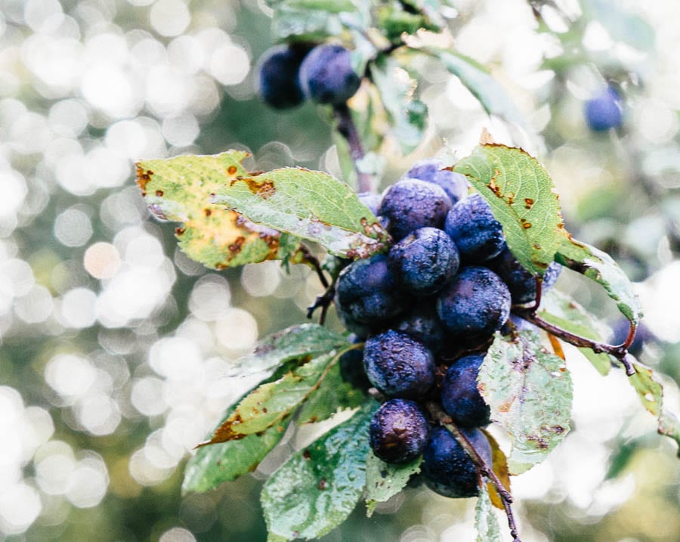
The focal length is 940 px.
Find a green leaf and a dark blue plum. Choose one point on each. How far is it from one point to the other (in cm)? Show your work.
Green leaf: at (307, 209), depth ≈ 26.1 cm
Dark blue plum: at (474, 305), depth ≈ 25.8 cm
Difference in the image plane ≈ 5.3 cm
Depth difference = 26.1 - 25.8 = 0.3 cm
Straight-line distance = √(difference in the image plane² + depth difference²) = √(5.3² + 0.3²) = 5.3 cm
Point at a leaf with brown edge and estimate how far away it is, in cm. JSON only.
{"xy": [206, 217], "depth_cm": 29.4}
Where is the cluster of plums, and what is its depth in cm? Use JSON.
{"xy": [432, 318], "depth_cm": 27.1}
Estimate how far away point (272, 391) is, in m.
0.28
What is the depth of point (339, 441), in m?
0.28
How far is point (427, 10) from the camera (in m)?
0.35
